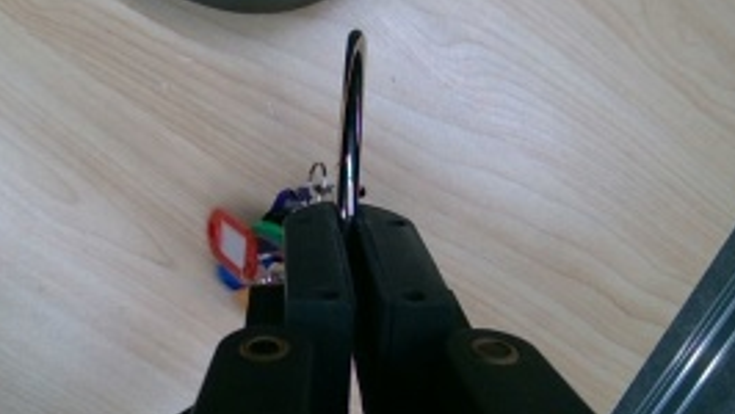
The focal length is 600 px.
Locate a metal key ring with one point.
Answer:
(352, 111)

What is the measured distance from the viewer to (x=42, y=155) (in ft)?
0.774

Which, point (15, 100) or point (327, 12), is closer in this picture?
point (15, 100)

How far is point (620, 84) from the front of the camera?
1.014ft

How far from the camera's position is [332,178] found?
0.892ft

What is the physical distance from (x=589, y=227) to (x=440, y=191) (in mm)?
80

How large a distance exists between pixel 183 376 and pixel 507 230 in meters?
0.166

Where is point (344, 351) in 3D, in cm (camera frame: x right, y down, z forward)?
(-0.3, 1.9, 7.9)

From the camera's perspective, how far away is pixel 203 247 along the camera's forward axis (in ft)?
0.842

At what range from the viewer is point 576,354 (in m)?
0.312

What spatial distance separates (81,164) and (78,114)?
2.1 centimetres

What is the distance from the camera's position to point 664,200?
320 mm

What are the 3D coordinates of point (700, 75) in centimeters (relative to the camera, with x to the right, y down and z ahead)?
(16.3, -6.5, 32.1)

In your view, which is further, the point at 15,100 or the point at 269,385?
the point at 15,100

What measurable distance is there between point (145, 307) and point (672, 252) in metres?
0.261

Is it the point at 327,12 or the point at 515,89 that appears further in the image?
the point at 515,89

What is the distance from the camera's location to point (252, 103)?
0.259 m

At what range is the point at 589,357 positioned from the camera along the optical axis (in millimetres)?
314
